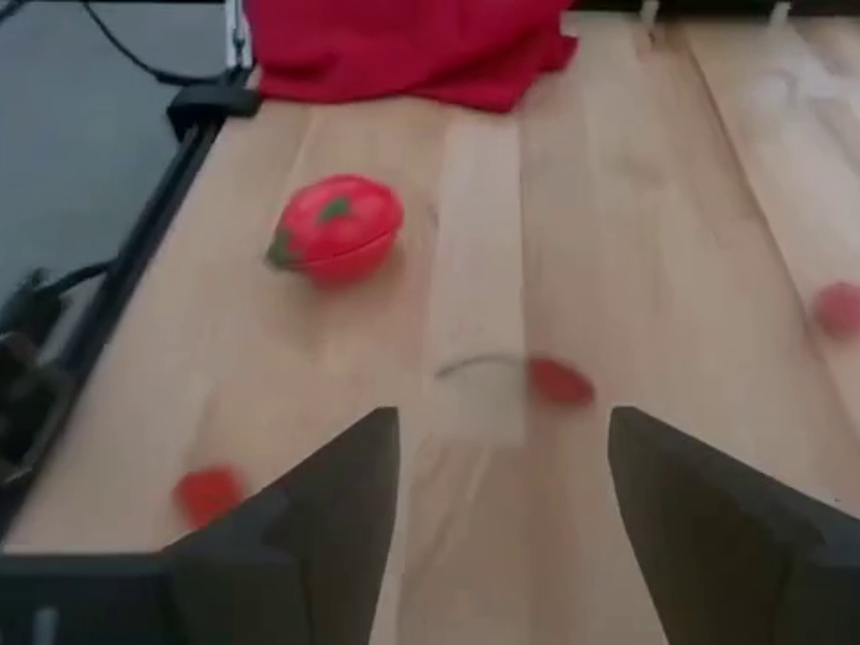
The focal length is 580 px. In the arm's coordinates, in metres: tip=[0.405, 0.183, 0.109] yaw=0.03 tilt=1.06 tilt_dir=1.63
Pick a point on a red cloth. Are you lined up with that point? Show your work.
Red cloth: at (459, 52)
Going straight down, the gripper lands at: (505, 602)
Gap right in the picture: about -0.015 m
Gap up in the picture: about 0.342 m
Picture right, in the arm's axes = (cos(yaw), sin(yaw)) = (cos(0.03), sin(0.03)) = (1.000, 0.030)
Picture up, in the arm's axes = (-sin(yaw), cos(yaw)) = (-0.030, 1.000)
Move = gap right * picture right + gap up * picture up = -0.015 * (1.000, 0.030) + 0.342 * (-0.030, 1.000) = (-0.025, 0.342) m
Goal = tip + move = (0.405, 0.183) + (-0.025, 0.342) = (0.380, 0.525) m
Length of the move = sqrt((-0.025)^2 + 0.342^2) = 0.343 m
Lined up (within 0.02 m)? 0.343 >= 0.02, so no
